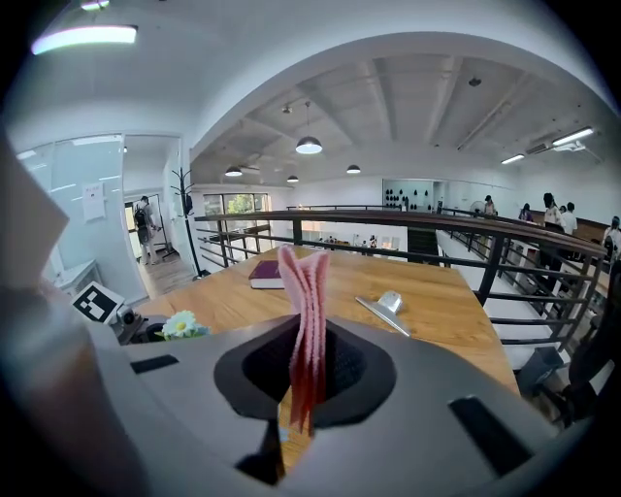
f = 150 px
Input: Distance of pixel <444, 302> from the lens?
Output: Approximately 35cm
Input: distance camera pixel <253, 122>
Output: Approximately 303cm
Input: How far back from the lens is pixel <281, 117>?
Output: Approximately 311cm
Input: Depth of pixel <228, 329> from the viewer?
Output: Approximately 30cm
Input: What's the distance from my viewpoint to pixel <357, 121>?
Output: Approximately 342cm
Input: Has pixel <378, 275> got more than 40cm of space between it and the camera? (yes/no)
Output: Yes
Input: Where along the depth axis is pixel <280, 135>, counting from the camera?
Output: Approximately 384cm
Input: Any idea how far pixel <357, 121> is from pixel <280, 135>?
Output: Approximately 231cm
